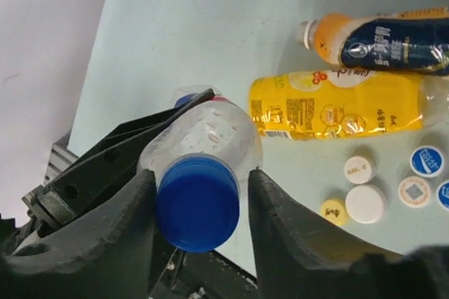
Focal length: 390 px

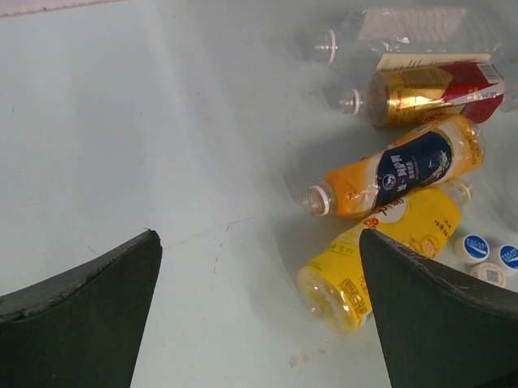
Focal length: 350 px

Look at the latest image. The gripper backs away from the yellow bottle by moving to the left.
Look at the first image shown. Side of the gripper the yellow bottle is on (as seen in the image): right
